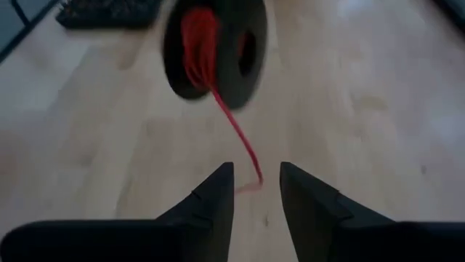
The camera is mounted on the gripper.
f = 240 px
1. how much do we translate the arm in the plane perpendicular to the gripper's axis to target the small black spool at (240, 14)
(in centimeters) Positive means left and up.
[+0.8, +7.0]
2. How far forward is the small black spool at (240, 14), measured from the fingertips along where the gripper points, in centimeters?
3.7
